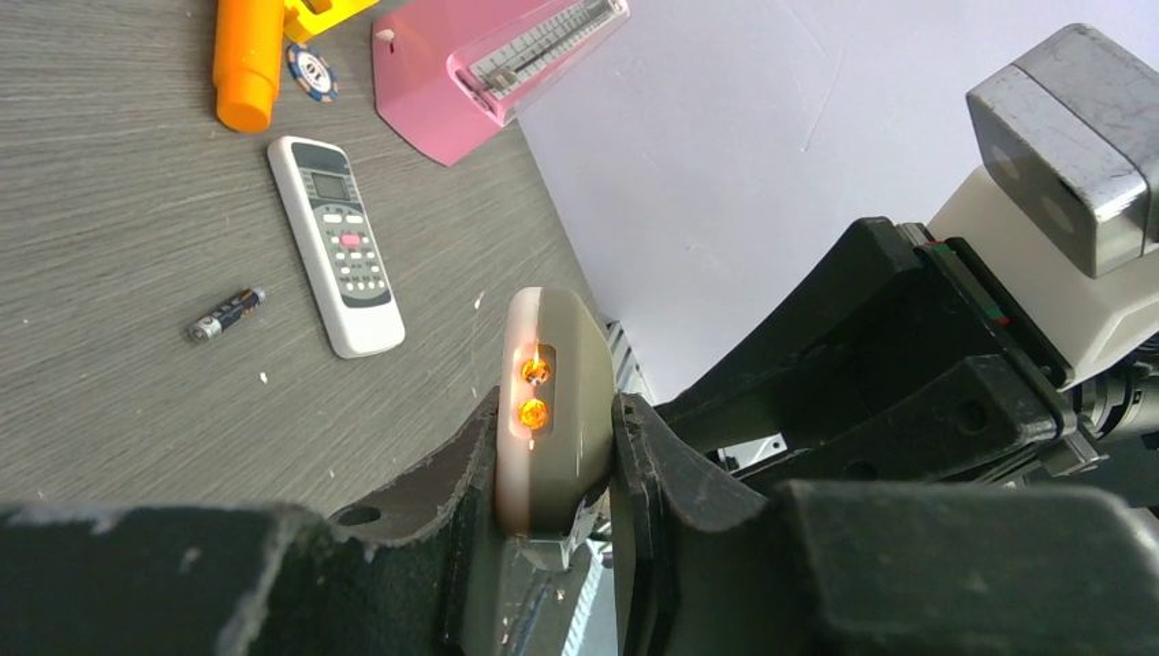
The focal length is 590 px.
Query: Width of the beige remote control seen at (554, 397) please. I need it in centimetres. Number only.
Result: 2.2
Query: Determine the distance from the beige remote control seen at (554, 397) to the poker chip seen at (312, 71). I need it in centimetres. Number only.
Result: 38.5
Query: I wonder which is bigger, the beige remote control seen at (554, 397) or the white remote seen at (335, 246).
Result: white remote
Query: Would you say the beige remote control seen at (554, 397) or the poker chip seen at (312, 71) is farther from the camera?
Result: poker chip
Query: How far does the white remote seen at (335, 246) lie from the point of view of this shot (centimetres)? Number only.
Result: 34.4
